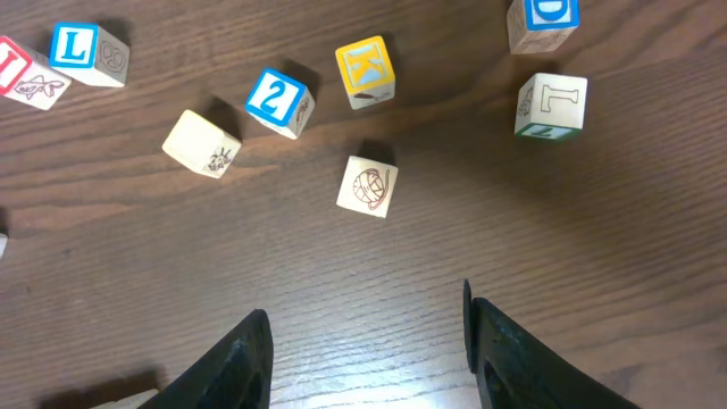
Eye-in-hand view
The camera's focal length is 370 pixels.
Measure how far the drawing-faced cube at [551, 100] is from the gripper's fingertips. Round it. The fingertips are 7 in from the drawing-faced cube at [551, 100].
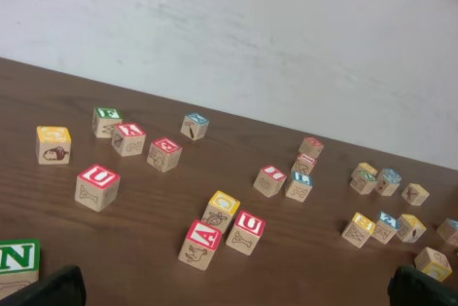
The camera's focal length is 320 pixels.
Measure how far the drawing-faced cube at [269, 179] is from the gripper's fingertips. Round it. The fingertips are 14 in from the drawing-faced cube at [269, 179].
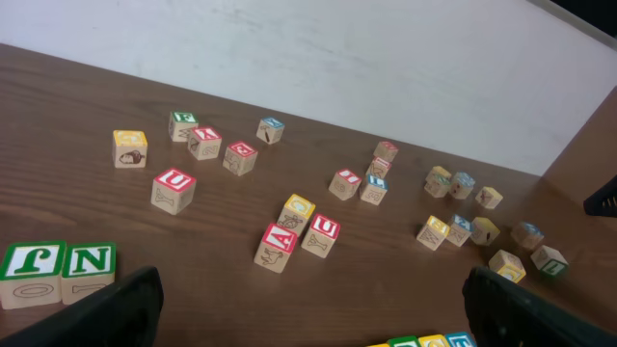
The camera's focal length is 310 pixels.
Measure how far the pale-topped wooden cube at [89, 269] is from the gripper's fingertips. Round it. The fingertips are 7 in from the pale-topped wooden cube at [89, 269].
